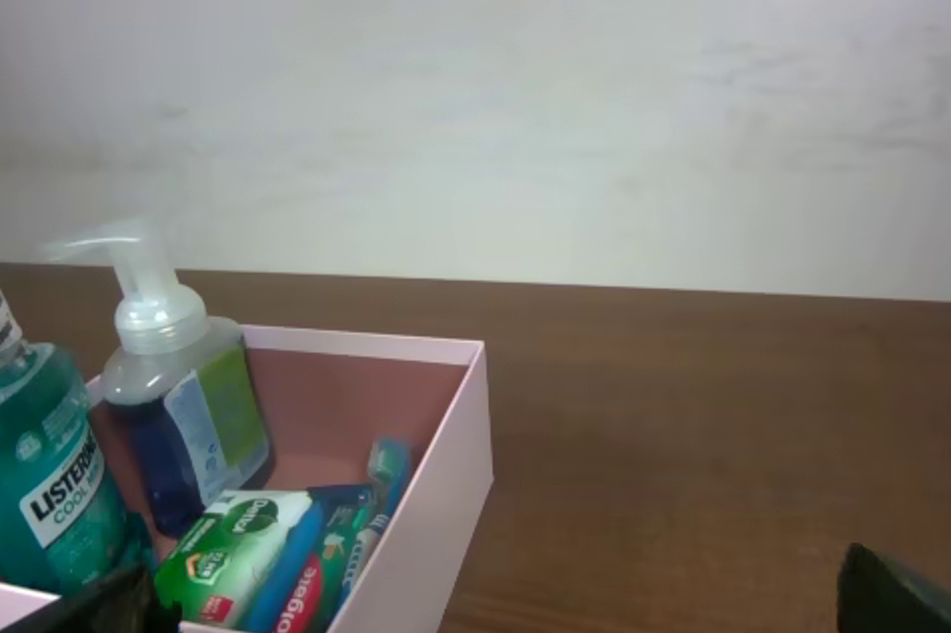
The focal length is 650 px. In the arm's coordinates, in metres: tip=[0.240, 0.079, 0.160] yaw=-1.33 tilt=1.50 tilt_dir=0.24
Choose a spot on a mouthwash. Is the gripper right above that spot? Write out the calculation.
Mouthwash: at (9, 451)
Going straight down, the gripper lands: below the image
Error right in the image ~ -0.174 m
Error up in the image ~ 0.124 m
Image right, in the arm's axes = (cos(yaw), sin(yaw)) = (cos(-1.33), sin(-1.33)) = (0.238, -0.971)
Image up, in the arm's axes = (-sin(yaw), cos(yaw)) = (0.971, 0.238)
Move = error right * image right + error up * image up = -0.174 * (0.238, -0.971) + 0.124 * (0.971, 0.238) = (0.079, 0.198) m
New position = tip + move = (0.240, 0.079) + (0.079, 0.198) = (0.319, 0.277) m
Length of the move = sqrt(0.079**2 + 0.198**2) = 0.213 m
Lined up (within 0.02 m)? 0.213 >= 0.02, so no
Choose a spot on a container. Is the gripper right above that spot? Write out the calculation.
Container: at (445, 481)
Going straight down, the gripper lands: below the image
Error right in the image ~ -0.019 m
Error up in the image ~ 0.161 m
Image right, in the arm's axes = (cos(yaw), sin(yaw)) = (cos(-1.33), sin(-1.33)) = (0.238, -0.971)
Image up, in the arm's axes = (-sin(yaw), cos(yaw)) = (0.971, 0.238)
Move = error right * image right + error up * image up = -0.019 * (0.238, -0.971) + 0.161 * (0.971, 0.238) = (0.152, 0.057) m
New position = tip + move = (0.240, 0.079) + (0.152, 0.057) = (0.392, 0.136) m
Length of the move = sqrt(0.152**2 + 0.057**2) = 0.162 m
Lined up (within 0.02 m)? 0.162 >= 0.02, so no
